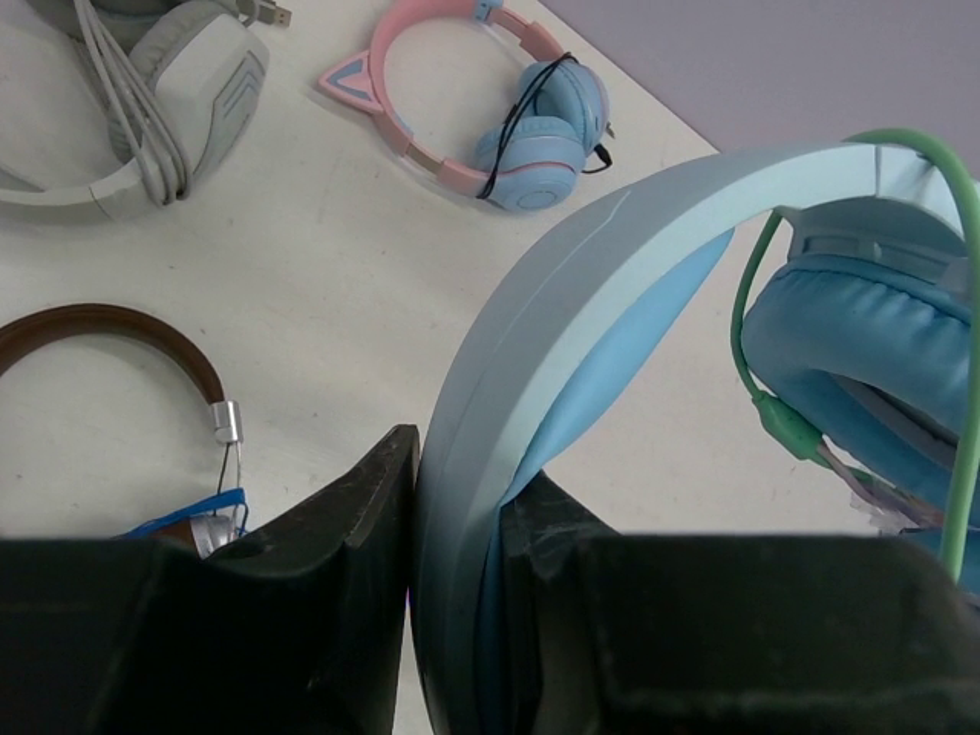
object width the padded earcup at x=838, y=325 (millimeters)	56
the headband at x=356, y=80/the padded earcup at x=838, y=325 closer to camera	padded earcup
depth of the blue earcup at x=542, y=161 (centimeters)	46
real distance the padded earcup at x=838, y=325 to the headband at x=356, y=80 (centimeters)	42
